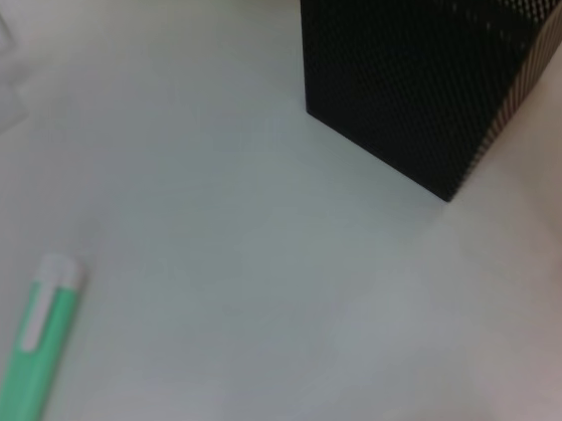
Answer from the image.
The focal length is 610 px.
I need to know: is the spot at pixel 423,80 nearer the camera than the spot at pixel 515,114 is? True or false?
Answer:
true
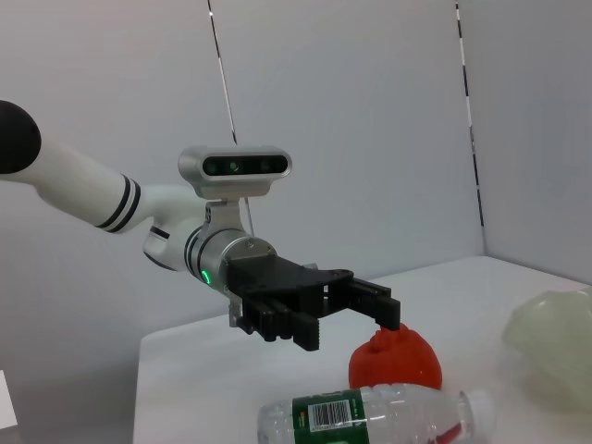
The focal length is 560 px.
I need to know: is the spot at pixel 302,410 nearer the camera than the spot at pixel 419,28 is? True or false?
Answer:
true
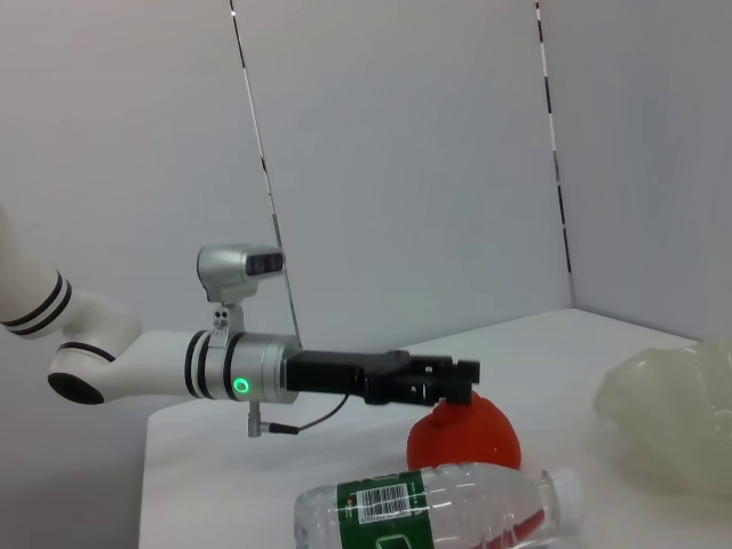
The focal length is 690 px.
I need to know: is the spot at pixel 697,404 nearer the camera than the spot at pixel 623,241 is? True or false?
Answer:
true
